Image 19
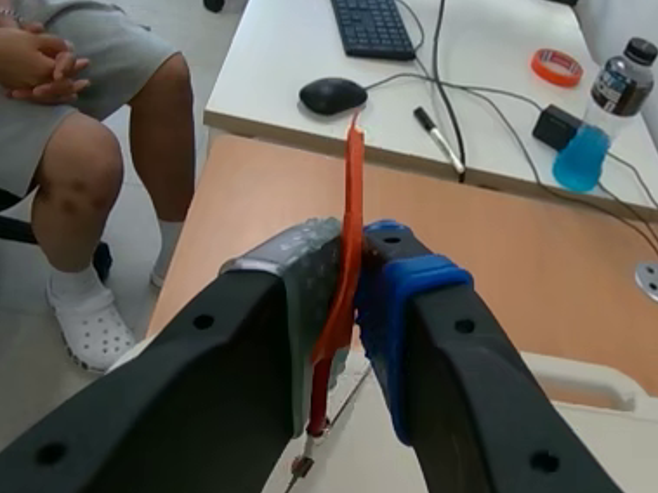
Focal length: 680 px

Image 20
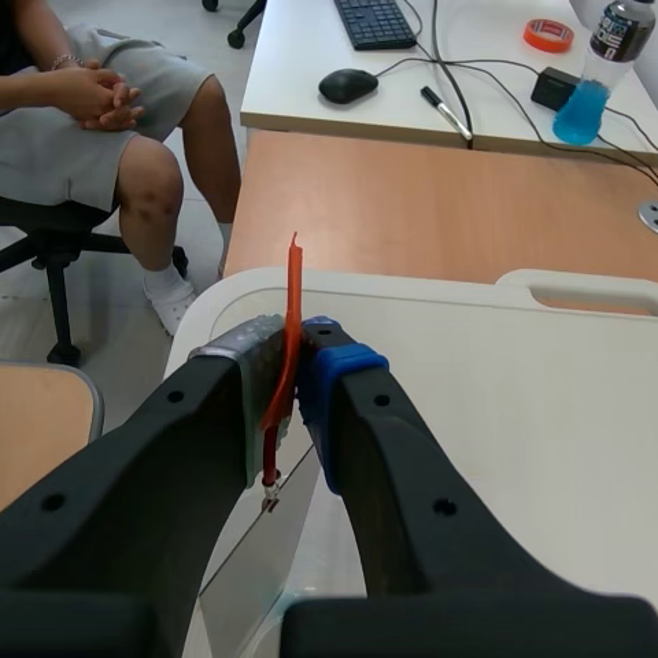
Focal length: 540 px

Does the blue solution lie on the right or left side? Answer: right
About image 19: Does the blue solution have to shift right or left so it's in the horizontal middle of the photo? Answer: left
